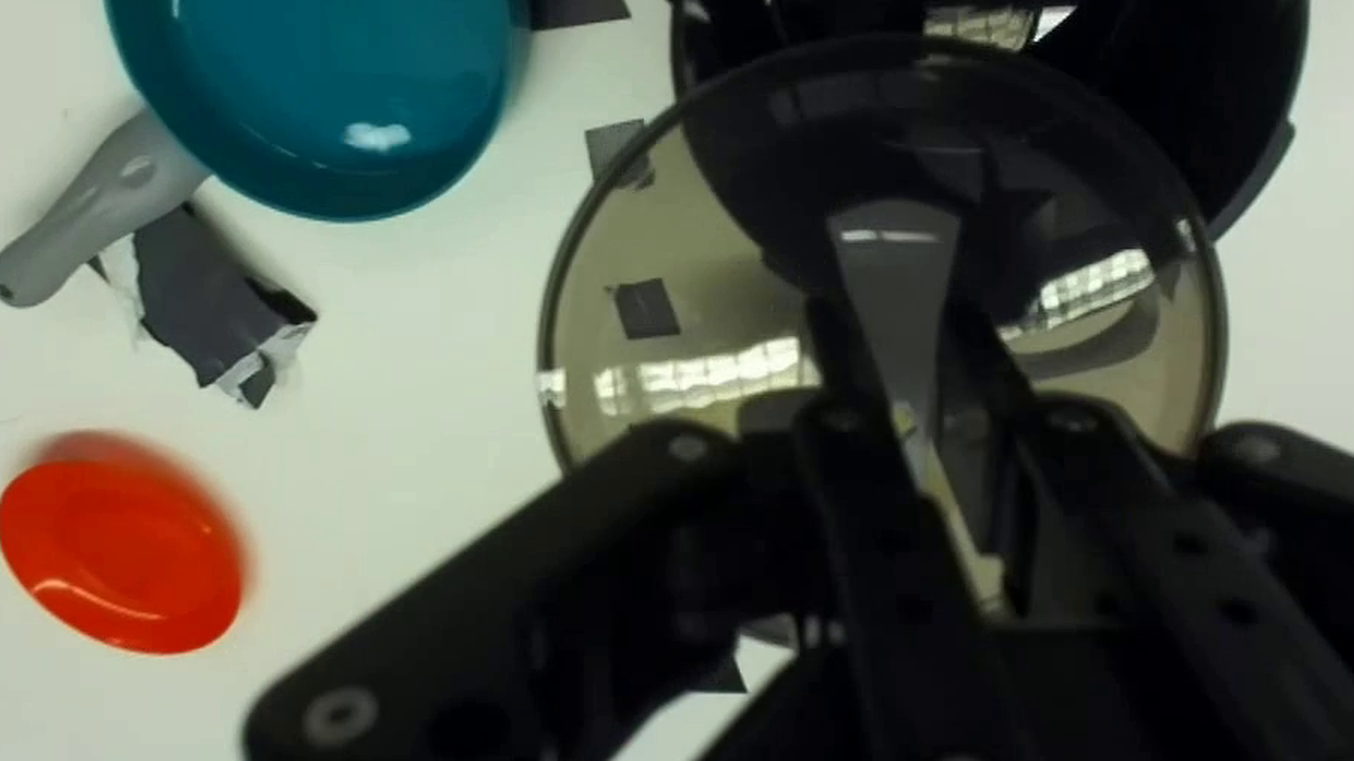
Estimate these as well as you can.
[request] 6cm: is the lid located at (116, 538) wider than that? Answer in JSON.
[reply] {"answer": true}
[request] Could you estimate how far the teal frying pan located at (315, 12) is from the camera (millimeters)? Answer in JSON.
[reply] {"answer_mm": 306}
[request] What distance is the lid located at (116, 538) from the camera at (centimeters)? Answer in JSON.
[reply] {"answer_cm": 41.9}
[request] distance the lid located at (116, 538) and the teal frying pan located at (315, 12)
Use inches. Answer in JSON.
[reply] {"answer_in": 9.4}
